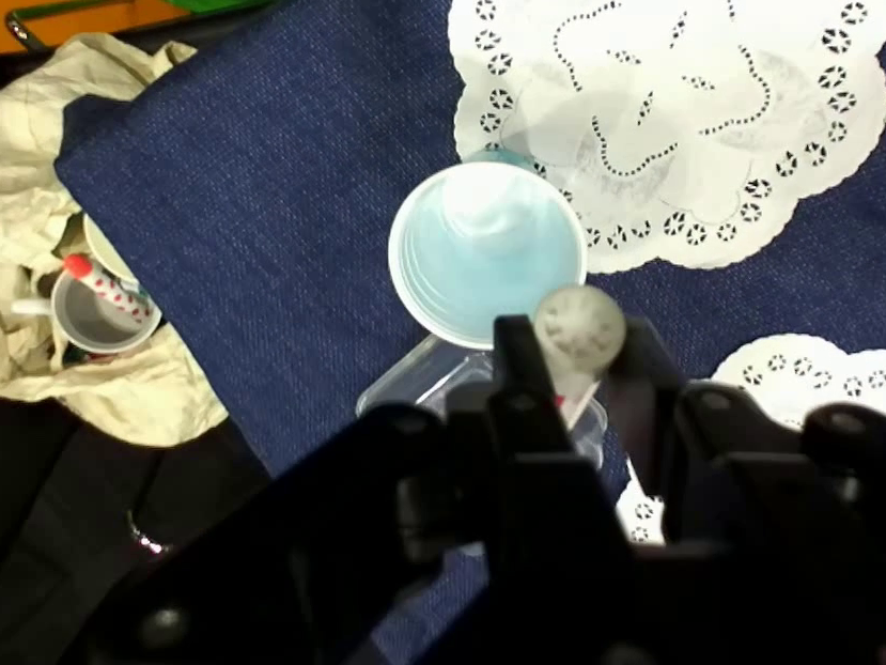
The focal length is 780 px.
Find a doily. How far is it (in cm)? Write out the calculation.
Pixel: (670, 19)
Edges: (465, 83), (885, 83)
Apparent span = 885 - 465 = 420 px
Real span ≈ 23.3 cm
Distance = focal length · real span / apparent span = 780 · 23.3 / 420 = 43.3 cm
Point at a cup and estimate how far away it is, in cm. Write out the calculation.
Pixel: (485, 241)
Edges: (402, 304), (558, 192)
Apparent span = √((558 - 402)² + (304 - 192)²) = 192 px
Real span ≈ 9.6 cm
Distance = focal length · real span / apparent span = 780 · 9.6 / 192 = 39.0 cm
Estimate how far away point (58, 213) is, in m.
0.636
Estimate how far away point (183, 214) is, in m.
0.513
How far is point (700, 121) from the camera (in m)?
0.460
